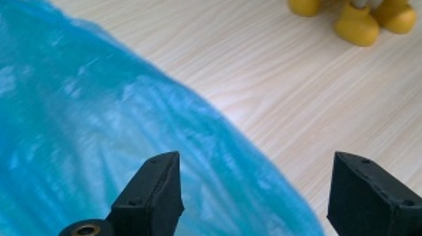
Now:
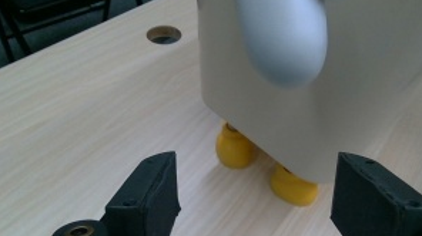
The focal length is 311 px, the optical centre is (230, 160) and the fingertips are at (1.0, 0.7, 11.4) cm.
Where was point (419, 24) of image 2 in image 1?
out of view
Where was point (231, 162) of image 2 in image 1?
[300, 10]
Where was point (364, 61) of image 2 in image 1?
out of view
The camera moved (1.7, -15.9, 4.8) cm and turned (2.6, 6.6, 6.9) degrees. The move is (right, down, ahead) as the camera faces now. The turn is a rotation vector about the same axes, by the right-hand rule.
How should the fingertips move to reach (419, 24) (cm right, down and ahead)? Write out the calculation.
Same point in image 1: out of view, so can't triangulate
Estimated depth: about 13.8 cm
Right of the camera = (x - centre x) * depth / focal length = (419 - 230) * 13.8 / 311 = 8.4 cm
Down from the camera = (y - centre y) * depth / focal length = (24 - 160) * 13.8 / 311 = -6.0 cm
Offset = (right, down, depth) - fingertips = (8.4, -6.0, 13.8) - (1.0, 0.7, 11.4) = (7.4, -6.7, 2.4) cm
Would the fingertips close on that exact spot? no
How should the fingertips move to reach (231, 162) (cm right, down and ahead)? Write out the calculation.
Same point in image 1: (300, 10)
Lens distortion: small
Without the rotation = (300, 10) rotated by (-2.6, -6.6, -6.9) degrees = (245, 24)
Parallax in y = 24 - 162 = -138 px
Pixels from centre = 24 - 160 = -136 px
Depth = (focal length * move down - pixels from centre * move ahead) / parallax = (311 * (-15.9) - (-136) * 4.8) / (-138) = (-4944.9 - (-652.8)) / (-138) = -4292.1 / (-138) = 31.1 cm
Right of the camera = (x - centre x) * depth / focal length = (231 - 230) * 31.1 / 311 = 0.1 cm
Down from the camera = (y - centre y) * depth / focal length = (162 - 160) * 31.1 / 311 = 0.2 cm
Offset = (right, down, depth) - fingertips = (0.1, 0.2, 31.1) - (1.0, 0.7, 11.4) = (-0.9, -0.5, 19.7) cm
Would the fingertips close on that exact spot? no
